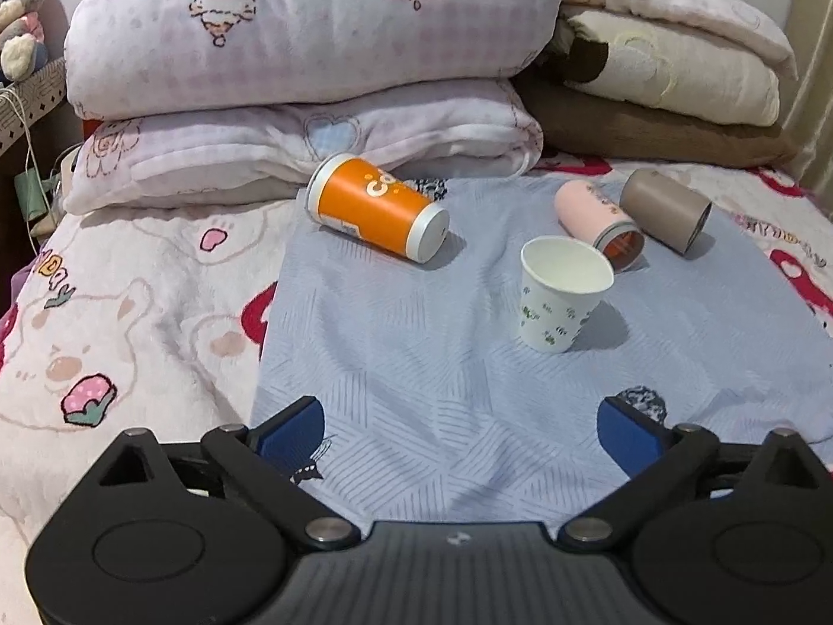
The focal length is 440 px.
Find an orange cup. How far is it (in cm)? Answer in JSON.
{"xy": [349, 195], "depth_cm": 42.7}
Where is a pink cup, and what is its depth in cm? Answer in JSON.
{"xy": [590, 216], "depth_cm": 45.0}
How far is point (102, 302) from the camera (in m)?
0.363
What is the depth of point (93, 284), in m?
0.379
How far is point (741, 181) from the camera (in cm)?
73.1
